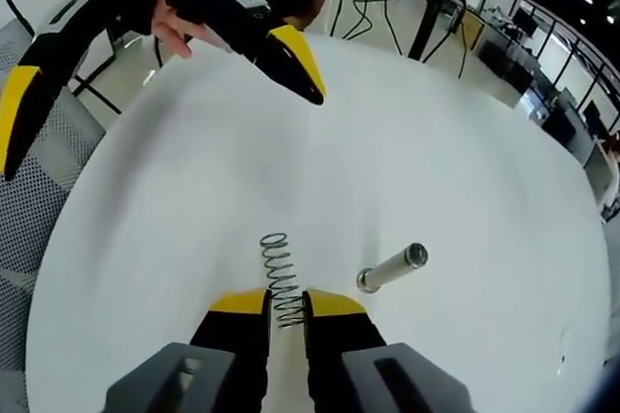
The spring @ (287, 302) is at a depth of 13 cm.
